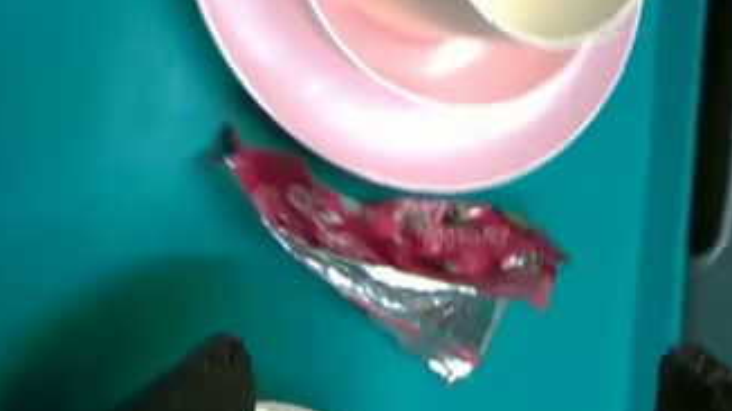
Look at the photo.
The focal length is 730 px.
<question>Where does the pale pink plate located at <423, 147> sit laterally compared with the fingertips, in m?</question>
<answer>Left by 0.012 m</answer>
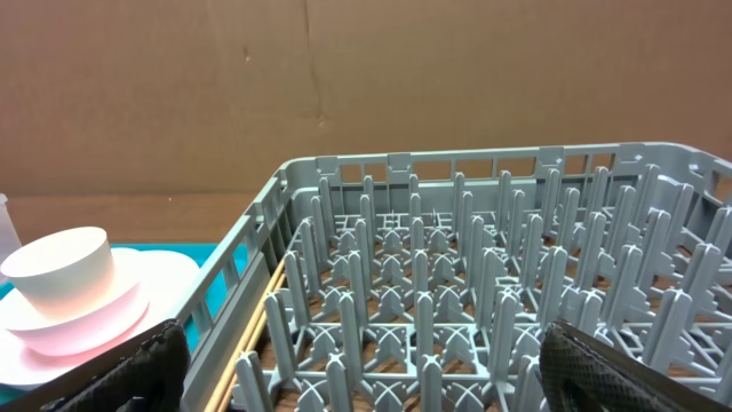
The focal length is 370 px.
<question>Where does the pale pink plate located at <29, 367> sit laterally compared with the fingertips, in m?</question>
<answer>Left by 0.269 m</answer>
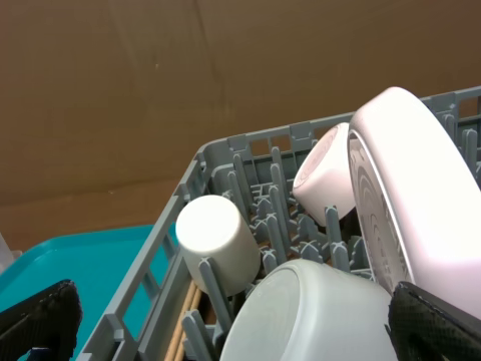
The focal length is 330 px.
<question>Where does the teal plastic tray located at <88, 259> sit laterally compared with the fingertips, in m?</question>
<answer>Left by 0.216 m</answer>
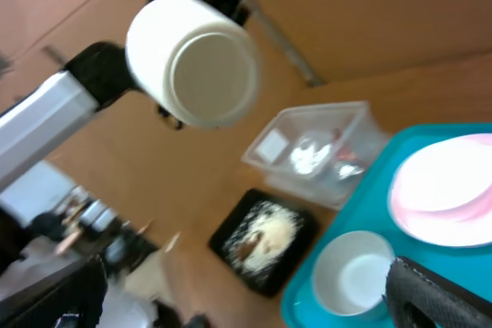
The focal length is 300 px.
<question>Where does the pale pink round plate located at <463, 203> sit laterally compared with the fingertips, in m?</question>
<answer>Right by 0.253 m</answer>
